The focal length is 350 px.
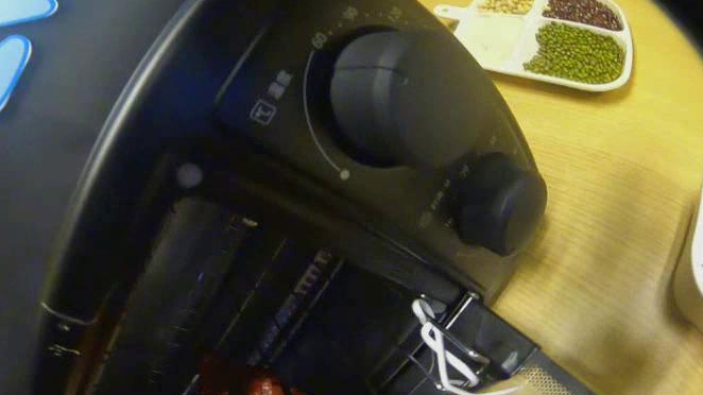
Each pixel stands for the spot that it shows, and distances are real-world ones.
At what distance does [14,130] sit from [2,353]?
34.5cm

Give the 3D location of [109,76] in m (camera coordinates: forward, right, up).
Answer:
(0.258, -0.224, 0.154)

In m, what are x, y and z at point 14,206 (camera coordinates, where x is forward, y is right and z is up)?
(0.222, -0.342, 0.010)

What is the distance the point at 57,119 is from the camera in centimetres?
23.7

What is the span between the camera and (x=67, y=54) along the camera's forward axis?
22.4 cm

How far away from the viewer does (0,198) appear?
0.210m

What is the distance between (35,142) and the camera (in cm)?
22.7

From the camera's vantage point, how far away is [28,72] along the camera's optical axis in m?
0.202

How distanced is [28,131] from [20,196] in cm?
8.3

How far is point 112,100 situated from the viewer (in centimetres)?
26.6

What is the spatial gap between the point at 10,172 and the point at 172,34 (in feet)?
1.133

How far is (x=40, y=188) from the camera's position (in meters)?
0.240

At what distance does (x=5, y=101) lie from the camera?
195 mm
